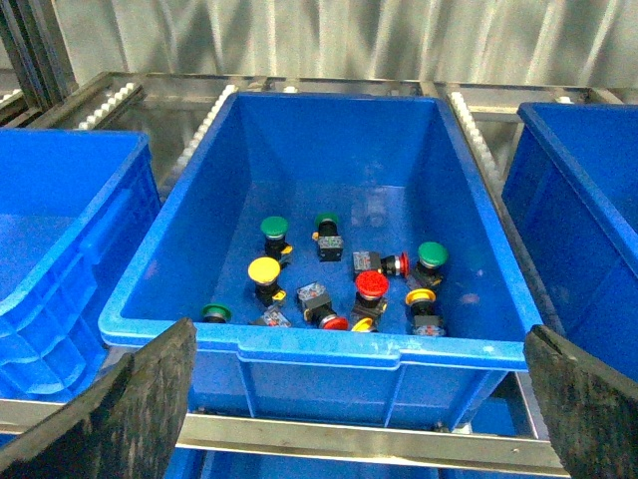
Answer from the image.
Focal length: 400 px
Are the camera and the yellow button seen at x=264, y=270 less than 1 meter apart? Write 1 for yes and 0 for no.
1
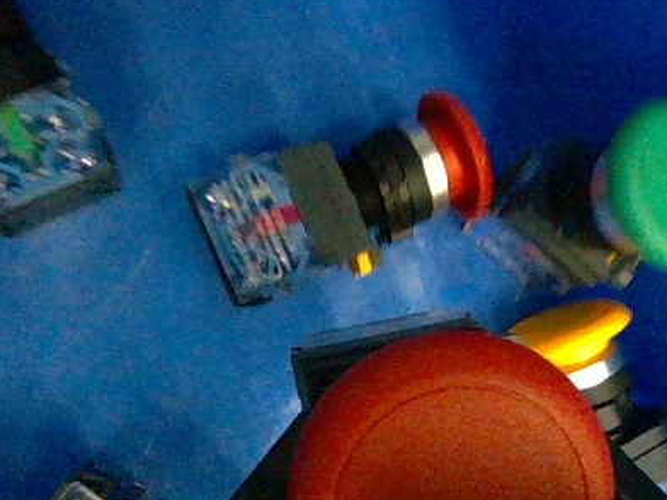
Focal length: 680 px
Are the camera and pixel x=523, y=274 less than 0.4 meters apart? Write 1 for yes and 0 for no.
1
